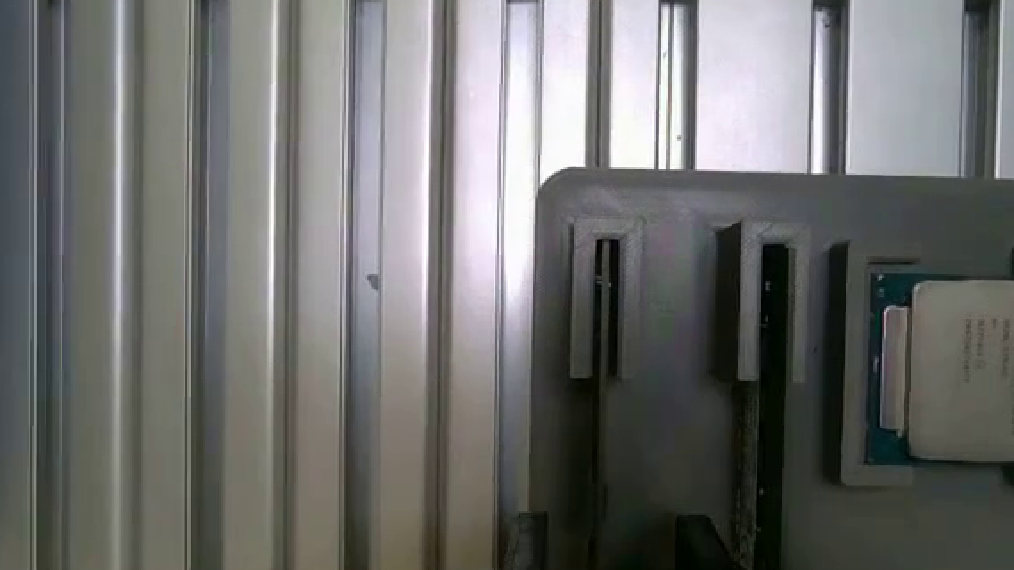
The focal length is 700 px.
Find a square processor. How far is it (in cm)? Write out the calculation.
Position in the image: (979, 360)
Opposite edges: (977, 461), (982, 279)
Span in the image = √((982 - 977)² + (461 - 279)²) = 182 px
Physical span ≈ 4.2 cm
Distance = focal length · physical span / span in the image = 700 · 4.2 / 182 = 16.2 cm
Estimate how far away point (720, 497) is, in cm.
17.5
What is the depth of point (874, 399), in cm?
16.3
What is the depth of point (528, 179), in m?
0.184
